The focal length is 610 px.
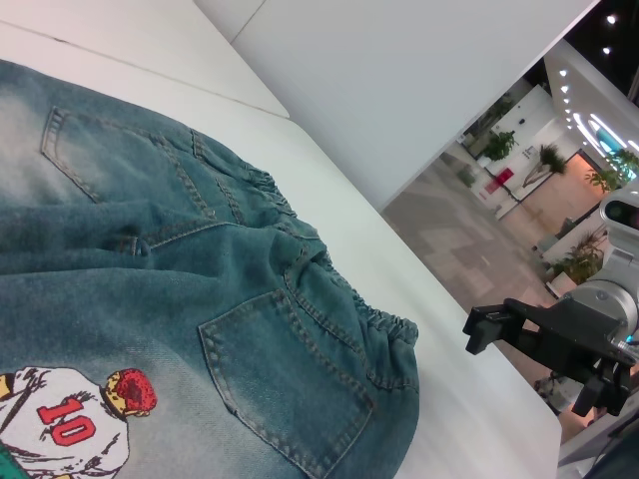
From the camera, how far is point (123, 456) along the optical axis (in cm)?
26.3

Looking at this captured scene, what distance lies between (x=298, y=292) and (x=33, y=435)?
0.258 m

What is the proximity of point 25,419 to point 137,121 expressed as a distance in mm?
308

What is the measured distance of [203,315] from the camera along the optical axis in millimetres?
369

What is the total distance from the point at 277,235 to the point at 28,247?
0.197 meters

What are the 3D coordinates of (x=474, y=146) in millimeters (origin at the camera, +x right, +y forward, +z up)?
(1378, 5199, 825)

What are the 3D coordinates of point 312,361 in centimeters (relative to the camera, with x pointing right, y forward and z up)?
(-0.1, 42.8, -8.4)

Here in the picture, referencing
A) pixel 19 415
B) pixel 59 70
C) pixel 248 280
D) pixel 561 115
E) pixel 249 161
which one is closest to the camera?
pixel 19 415

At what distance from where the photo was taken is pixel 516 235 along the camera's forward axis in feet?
16.911

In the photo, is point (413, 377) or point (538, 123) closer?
point (413, 377)

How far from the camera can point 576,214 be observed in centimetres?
496.8

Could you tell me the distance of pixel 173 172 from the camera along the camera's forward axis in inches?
19.05

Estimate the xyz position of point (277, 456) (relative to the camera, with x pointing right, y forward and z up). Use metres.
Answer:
(-0.020, 0.334, -0.117)

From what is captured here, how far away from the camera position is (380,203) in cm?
96.8

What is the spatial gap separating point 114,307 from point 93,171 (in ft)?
0.449

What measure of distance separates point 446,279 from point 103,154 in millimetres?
3202

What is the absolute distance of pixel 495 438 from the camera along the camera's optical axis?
0.600m

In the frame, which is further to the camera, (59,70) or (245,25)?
(245,25)

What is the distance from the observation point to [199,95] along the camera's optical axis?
27.92 inches

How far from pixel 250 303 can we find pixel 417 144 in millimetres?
591

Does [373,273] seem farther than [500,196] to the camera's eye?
No

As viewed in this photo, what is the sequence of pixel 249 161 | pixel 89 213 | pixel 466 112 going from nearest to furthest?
pixel 89 213
pixel 249 161
pixel 466 112

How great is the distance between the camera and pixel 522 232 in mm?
5128
